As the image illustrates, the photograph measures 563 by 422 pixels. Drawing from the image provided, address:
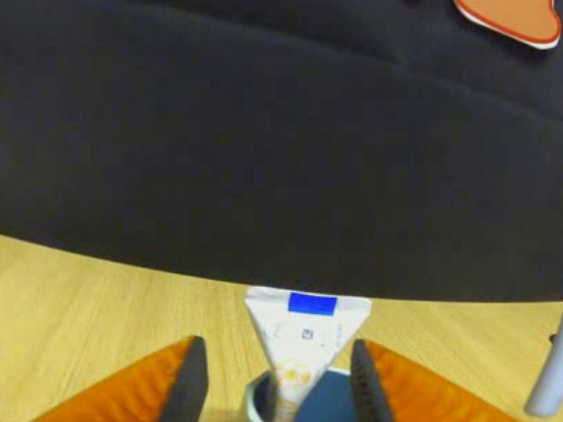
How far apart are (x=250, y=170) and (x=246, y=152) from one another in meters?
0.023

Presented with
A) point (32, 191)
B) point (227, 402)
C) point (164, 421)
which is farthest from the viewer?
point (32, 191)

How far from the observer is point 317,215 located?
50.0 centimetres

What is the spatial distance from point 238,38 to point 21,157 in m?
0.291

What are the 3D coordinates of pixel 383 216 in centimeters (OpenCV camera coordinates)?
(12.1, 0.9, 50.9)

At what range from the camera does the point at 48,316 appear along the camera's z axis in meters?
0.372

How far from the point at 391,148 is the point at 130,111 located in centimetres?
28.8

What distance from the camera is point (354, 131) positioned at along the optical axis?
18.05 inches

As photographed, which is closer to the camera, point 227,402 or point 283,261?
point 227,402

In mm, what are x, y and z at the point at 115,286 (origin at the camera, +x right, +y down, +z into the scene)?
(-185, 100, 462)

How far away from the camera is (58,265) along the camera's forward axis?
0.461m

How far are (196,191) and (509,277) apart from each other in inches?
18.33

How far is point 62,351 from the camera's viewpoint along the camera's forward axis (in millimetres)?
331

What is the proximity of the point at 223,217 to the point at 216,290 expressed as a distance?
0.102 m

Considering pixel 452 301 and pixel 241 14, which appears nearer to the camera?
pixel 241 14

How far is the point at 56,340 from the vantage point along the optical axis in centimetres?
34.3

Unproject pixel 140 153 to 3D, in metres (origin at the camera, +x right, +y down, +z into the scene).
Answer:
(-0.152, -0.068, 0.449)

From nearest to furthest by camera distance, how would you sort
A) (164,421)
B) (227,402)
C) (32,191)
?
(164,421) → (227,402) → (32,191)

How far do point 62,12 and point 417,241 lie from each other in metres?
0.512

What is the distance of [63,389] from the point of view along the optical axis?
28.8cm

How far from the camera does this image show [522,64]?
43.8 cm

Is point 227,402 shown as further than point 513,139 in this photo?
No

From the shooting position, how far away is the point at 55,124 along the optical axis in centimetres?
42.5
